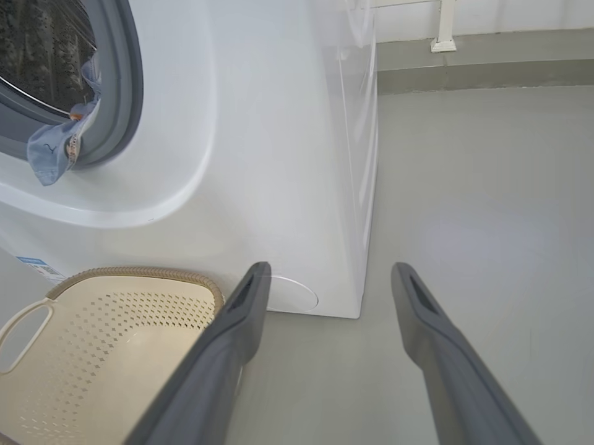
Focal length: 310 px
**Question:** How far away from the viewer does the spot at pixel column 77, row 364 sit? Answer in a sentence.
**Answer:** The spot at pixel column 77, row 364 appears at a camera distance of 44.7 cm.

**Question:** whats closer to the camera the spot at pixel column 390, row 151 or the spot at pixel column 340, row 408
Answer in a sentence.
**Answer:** Of the spot at pixel column 390, row 151 and the spot at pixel column 340, row 408, the one in front from the camera's view is the spot at pixel column 340, row 408.

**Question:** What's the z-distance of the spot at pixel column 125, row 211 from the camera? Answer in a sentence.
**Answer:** The camera is separated from the spot at pixel column 125, row 211 by 36.1 cm.

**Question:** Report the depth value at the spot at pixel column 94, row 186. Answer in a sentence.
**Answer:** The spot at pixel column 94, row 186 lies at roughly 34.7 cm from the camera.

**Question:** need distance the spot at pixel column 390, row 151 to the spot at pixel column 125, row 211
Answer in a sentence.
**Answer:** In the real scene, the spot at pixel column 390, row 151 and the spot at pixel column 125, row 211 are separated by 55.5 cm, point to point.

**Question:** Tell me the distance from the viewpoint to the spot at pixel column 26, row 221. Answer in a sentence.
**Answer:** In this image, the depth of the spot at pixel column 26, row 221 is roughly 40.5 cm.

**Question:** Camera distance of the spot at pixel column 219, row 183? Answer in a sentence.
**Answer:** The spot at pixel column 219, row 183 is at a depth of 27.3 cm.

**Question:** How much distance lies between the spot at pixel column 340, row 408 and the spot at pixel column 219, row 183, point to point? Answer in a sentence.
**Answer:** From the spot at pixel column 340, row 408 to the spot at pixel column 219, row 183 it is 30.0 cm.

